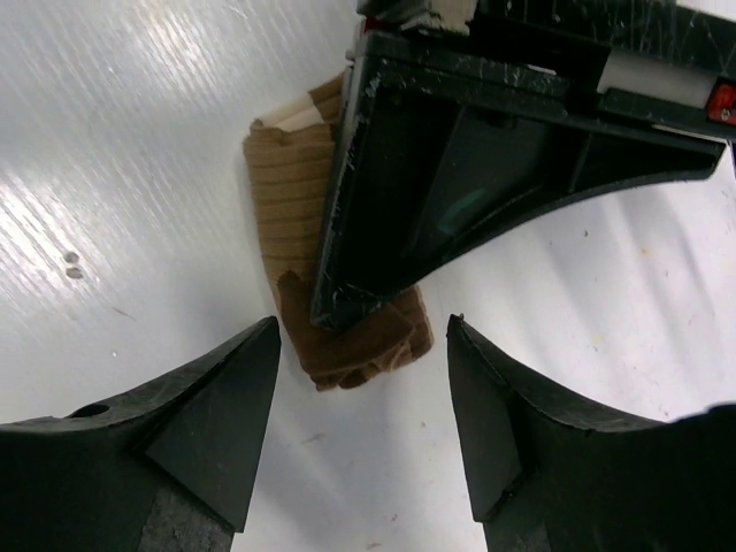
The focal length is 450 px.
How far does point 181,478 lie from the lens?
76mm

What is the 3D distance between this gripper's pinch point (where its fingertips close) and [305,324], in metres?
0.019

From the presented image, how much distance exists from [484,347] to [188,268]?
0.362 feet

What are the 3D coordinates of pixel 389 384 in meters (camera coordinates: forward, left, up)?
(0.196, -0.005, -0.048)

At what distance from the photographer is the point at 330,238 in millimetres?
131

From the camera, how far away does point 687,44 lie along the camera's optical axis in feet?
0.320

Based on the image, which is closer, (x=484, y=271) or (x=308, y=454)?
(x=308, y=454)

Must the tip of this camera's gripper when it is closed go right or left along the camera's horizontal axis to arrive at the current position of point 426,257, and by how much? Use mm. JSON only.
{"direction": "right", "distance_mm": 20}

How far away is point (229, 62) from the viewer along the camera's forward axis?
165mm

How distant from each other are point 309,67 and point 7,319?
137 millimetres

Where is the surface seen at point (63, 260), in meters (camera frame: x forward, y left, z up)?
(0.150, 0.105, 0.004)

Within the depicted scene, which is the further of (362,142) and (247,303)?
(247,303)

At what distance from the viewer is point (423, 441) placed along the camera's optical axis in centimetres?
20.4

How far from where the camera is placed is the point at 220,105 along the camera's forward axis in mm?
165

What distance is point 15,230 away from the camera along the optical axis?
144 mm

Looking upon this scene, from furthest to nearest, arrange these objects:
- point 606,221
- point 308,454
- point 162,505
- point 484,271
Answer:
point 606,221 → point 484,271 → point 308,454 → point 162,505

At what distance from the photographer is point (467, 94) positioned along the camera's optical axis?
0.102 metres

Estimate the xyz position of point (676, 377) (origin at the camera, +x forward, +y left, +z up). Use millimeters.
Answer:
(261, -175, -61)

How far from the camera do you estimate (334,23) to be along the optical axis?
0.177 meters

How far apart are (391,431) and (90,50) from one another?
183mm

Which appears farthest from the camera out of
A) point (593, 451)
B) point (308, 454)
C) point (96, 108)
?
point (308, 454)

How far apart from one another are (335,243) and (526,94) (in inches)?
2.48

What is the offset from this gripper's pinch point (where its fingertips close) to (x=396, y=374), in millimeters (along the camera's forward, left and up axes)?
(47, -13, -25)

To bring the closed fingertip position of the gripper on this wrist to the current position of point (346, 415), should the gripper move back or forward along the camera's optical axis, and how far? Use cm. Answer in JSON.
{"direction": "forward", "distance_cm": 4.0}

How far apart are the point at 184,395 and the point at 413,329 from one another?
87 millimetres

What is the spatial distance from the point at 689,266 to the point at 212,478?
276mm

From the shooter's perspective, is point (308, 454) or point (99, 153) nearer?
point (99, 153)
